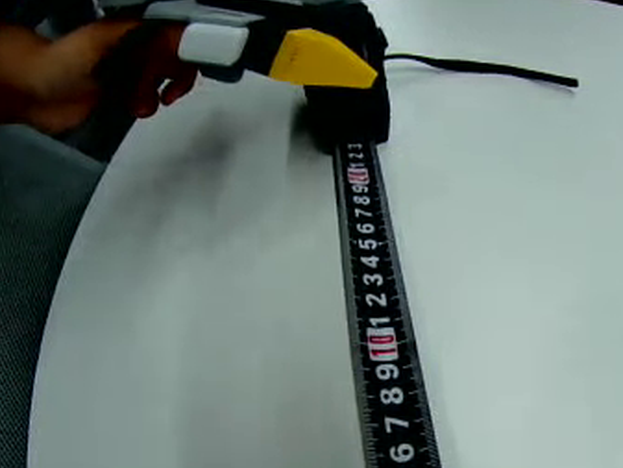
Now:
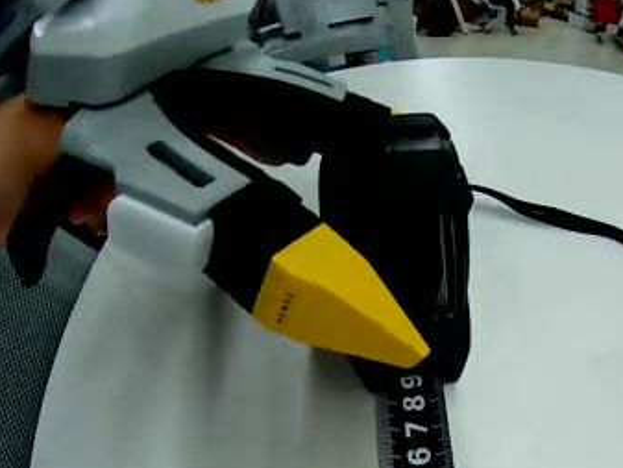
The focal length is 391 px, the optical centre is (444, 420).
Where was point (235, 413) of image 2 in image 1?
[233, 191]
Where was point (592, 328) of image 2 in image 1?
[487, 113]
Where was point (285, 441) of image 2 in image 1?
[269, 192]
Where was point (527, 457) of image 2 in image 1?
[438, 169]
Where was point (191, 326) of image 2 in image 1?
[199, 164]
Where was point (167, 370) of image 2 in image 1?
[180, 191]
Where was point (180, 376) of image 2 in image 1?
[191, 189]
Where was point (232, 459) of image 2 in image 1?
[229, 213]
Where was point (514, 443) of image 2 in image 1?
[428, 164]
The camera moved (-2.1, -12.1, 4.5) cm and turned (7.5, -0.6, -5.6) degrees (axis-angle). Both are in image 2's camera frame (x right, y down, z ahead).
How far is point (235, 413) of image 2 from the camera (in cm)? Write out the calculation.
In image 1: (233, 191)
Lens distortion: too large to triangulate
Estimated depth ≈ 15.2 cm
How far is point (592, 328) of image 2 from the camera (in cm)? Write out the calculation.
In image 1: (487, 113)
Lens distortion: too large to triangulate
Estimated depth ≈ 16.6 cm
